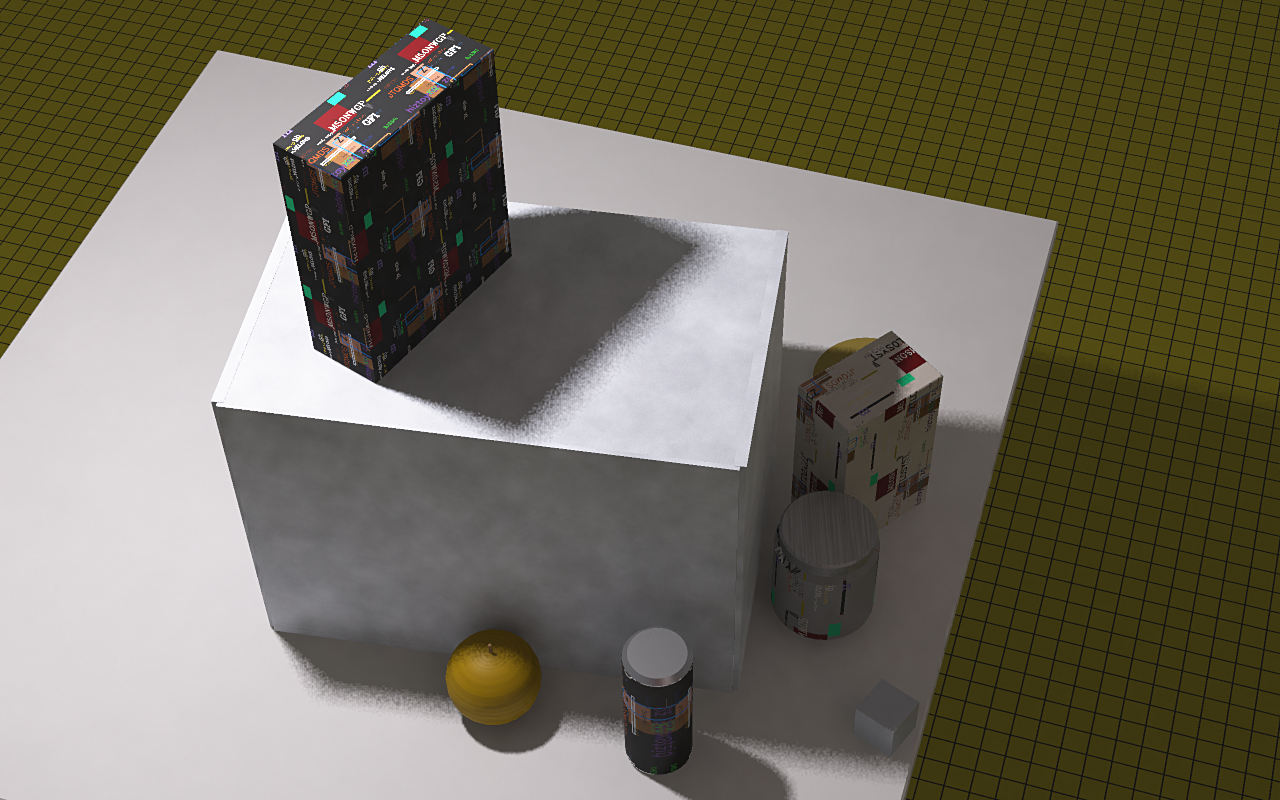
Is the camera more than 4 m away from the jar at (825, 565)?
no
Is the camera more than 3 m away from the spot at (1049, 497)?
no
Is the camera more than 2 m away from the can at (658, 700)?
no
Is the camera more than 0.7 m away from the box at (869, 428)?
yes
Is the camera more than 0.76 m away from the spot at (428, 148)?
yes
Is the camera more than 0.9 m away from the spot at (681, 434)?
yes
